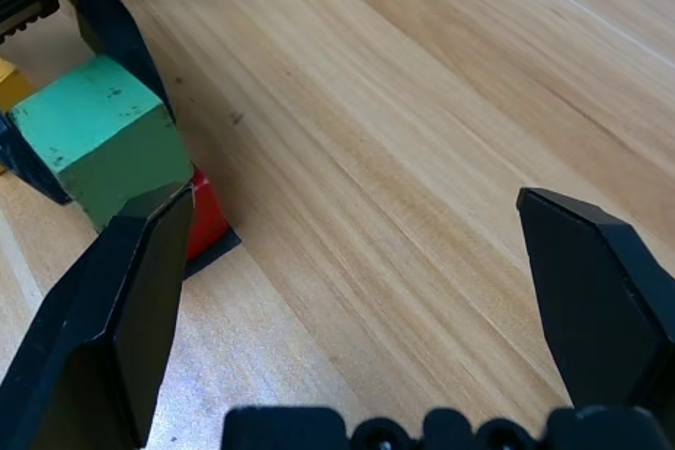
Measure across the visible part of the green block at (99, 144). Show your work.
True size ≈ 3.9 cm
Edges: (53, 173), (164, 105)
Apparent size = √((164 − 53)² + (173 − 105)²) = 130 px
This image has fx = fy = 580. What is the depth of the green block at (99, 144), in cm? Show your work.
Depth = focal length × true size / apparent size = 580 × 3.9 / 130 = 17.4 cm
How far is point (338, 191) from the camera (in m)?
0.255
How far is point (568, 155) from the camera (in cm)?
25.5
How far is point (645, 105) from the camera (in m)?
0.266
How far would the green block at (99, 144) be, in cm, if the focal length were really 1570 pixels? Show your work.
Depth = focal length × true size / apparent size = 1570 × 3.9 / 130 = 47.1 cm
